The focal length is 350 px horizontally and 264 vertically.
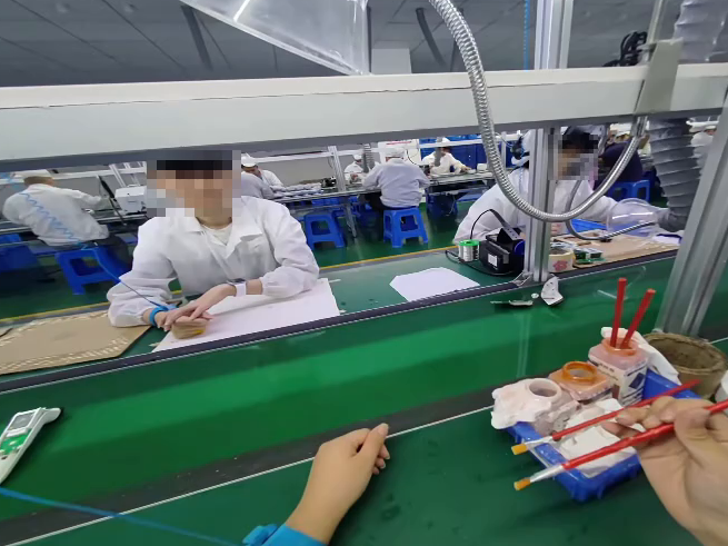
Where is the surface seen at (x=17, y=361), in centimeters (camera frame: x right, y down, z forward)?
(-71.6, 24.5, 82.5)

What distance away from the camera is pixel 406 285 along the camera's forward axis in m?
0.92

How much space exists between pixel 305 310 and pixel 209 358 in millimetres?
230

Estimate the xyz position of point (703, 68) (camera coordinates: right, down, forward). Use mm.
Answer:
(355, -285, 317)

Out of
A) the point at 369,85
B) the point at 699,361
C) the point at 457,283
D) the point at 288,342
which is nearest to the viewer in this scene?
the point at 369,85

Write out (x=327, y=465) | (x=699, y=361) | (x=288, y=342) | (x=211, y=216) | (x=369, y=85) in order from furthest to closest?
(x=211, y=216) → (x=288, y=342) → (x=699, y=361) → (x=327, y=465) → (x=369, y=85)

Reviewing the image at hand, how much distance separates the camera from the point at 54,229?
3765mm

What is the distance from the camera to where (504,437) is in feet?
1.30

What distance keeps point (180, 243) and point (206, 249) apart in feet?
0.21

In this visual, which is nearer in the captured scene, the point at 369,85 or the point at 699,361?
the point at 369,85

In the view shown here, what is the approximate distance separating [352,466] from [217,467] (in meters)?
0.19

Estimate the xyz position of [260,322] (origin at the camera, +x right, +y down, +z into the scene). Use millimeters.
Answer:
(-230, 149, 821)

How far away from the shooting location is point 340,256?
16.215ft

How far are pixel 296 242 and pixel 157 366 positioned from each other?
505mm

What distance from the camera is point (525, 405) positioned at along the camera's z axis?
34.8 cm

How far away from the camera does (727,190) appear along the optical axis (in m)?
0.36

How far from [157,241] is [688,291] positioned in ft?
3.83

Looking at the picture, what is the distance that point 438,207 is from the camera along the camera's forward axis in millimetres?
5839

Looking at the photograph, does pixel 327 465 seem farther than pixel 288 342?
No

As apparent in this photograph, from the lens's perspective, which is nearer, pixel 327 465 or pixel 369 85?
pixel 369 85

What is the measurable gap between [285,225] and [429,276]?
0.45m

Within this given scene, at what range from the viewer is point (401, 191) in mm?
3843

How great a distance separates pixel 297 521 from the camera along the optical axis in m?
0.31
